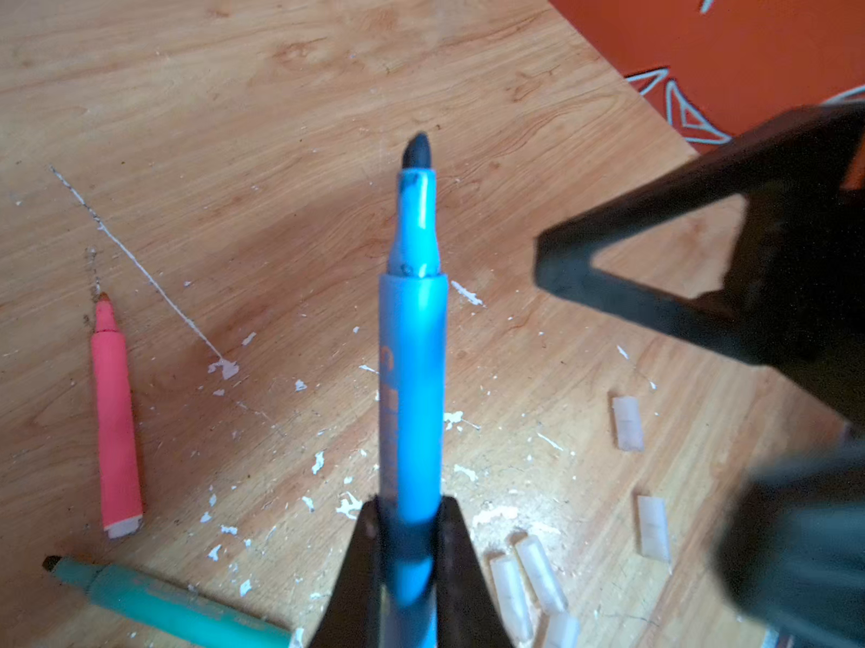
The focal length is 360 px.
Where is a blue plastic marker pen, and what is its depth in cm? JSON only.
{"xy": [413, 284], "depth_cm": 7.2}
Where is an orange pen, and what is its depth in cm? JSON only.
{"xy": [118, 460], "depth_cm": 18.3}
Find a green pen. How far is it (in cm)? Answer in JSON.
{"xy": [121, 590], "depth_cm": 16.6}
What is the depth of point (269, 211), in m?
0.267
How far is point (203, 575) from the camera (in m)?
0.185
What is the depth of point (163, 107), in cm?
27.7
